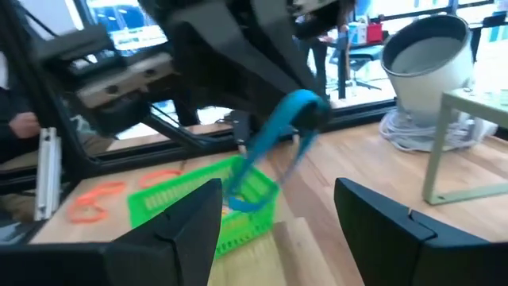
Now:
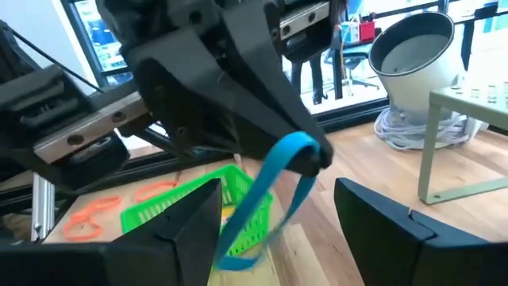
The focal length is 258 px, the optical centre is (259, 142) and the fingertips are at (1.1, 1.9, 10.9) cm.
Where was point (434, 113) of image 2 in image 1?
[445, 114]
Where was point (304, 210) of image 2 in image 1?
[308, 203]
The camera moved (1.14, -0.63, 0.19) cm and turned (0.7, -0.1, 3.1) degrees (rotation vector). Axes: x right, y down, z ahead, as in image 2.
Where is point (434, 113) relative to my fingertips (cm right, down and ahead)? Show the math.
Same point in image 1: (445, 114)
Lens distortion: small
With the camera's turn undone = (445, 114) rotated by (-0.7, 0.1, -3.1) degrees = (444, 107)
Disparity in x = 444 − 434 = 10 px
Pixels from centre = 444 − 259 = 185 px
Depth = (focal length × move right − pixels from centre × move ahead) / disparity = (258 × 1.14 − 185 × 0.19) / 10 = (294.12 − 35.15) / 10 = 258.97 / 10 = 25.9 cm
Right of the camera ≈ 17.8 cm
Down from the camera ≈ -2.9 cm
From the fingertips = (right, down, depth) − fingertips = (17.8, -2.9, 25.9) − (1.1, 1.9, 10.9) = (16.7, -4.8, 15.0) cm
If I closed now, would that point be between the fingertips? no
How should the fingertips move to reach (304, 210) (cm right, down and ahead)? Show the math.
Same point in image 1: (308, 203)
Lens distortion: small
With the camera's turn undone = (308, 203) rotated by (-0.7, 0.1, -3.1) degrees = (312, 204)
Disparity in x = 312 − 304 = 8 px, too small to triangulate
Depth by eye ≈ 33.6 cm
Right of the camera = (x − centre x) × depth / focal length = (304 − 259) × 33.6 / 258 = 5.9 cm
Down from the camera = (y − centre y) × depth / focal length = (210 − 142) × 33.6 / 258 = 8.9 cm
From the fingertips = (right, down, depth) − fingertips = (5.9, 8.9, 33.6) − (1.1, 1.9, 10.9) = (4.8, 7.0, 22.7) cm
If I closed now, would that point be between the fingertips? no
